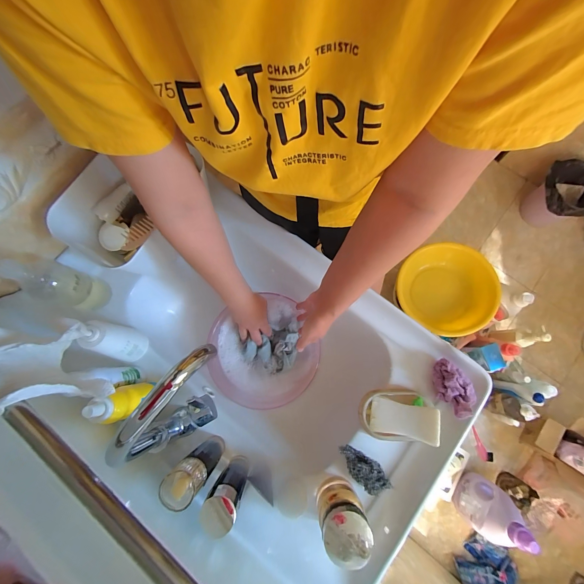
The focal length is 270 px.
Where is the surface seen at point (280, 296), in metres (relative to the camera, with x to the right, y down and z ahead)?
(-0.026, 0.010, 0.592)

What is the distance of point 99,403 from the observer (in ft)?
1.19

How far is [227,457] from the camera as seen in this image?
0.47m

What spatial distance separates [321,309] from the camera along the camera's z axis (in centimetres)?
41.7

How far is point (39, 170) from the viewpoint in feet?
1.42

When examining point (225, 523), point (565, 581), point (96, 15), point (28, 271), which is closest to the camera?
point (96, 15)

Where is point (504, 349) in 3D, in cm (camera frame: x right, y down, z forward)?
(81.5, 22.1, 102.7)

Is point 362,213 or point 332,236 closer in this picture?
point 362,213

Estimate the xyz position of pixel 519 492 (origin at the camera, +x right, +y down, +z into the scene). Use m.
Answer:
(0.847, 0.746, 1.000)

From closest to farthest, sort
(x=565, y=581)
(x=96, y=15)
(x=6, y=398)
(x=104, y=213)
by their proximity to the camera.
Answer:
(x=96, y=15)
(x=6, y=398)
(x=104, y=213)
(x=565, y=581)

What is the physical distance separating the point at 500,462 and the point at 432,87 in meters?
1.47

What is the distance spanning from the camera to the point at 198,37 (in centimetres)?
15.2

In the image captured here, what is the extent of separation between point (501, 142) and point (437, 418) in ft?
1.35

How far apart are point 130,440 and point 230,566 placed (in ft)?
0.81

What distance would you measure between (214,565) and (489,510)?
1.00 m

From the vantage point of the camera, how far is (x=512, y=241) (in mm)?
1297

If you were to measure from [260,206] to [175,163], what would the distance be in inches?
11.27

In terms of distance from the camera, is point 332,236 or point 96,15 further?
point 332,236

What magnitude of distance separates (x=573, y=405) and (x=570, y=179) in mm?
1000

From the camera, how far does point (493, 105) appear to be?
6.61 inches

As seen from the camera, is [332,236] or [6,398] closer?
[6,398]

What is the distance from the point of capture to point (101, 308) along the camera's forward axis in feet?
1.76

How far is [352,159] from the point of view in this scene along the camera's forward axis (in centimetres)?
24.8
